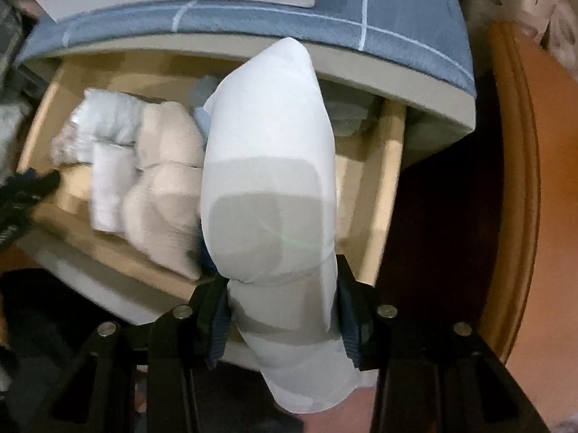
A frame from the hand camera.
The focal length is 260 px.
**How much is the width of the white garment at <268, 194>? Tell me briefly.**
Just about 52 millimeters.

**Estimate depth: the white garment at <268, 194>. Tell me briefly.**
Roughly 93 millimeters.

